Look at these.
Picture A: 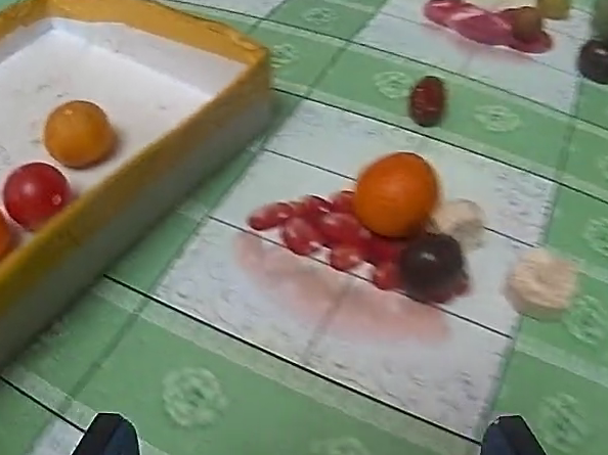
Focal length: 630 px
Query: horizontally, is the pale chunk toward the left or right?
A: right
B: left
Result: A
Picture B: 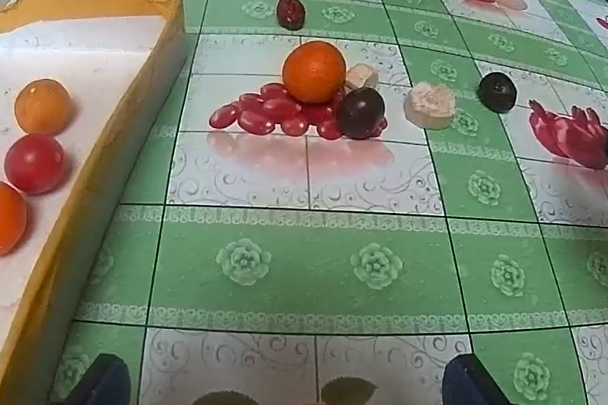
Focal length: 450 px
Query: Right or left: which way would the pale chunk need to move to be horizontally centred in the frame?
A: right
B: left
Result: B
